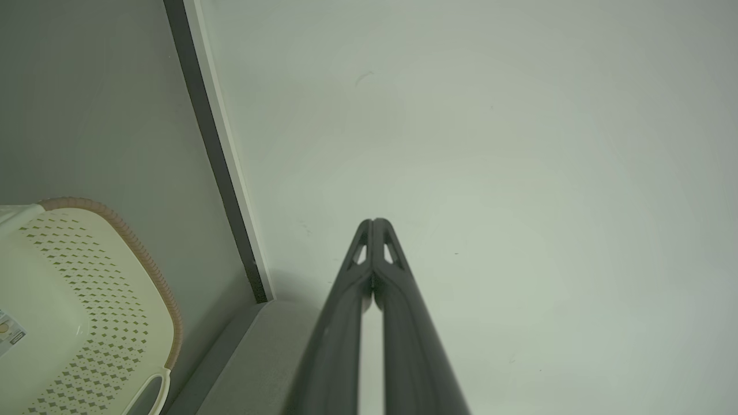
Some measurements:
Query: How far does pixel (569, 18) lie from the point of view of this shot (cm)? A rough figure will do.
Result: ~28cm
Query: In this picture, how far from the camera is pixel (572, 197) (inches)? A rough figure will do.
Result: ~14in
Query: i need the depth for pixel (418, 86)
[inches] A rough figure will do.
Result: ~13in
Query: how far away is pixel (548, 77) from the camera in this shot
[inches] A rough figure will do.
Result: ~12in
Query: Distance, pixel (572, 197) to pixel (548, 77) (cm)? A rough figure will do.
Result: ~15cm
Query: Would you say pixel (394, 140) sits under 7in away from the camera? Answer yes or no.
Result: no
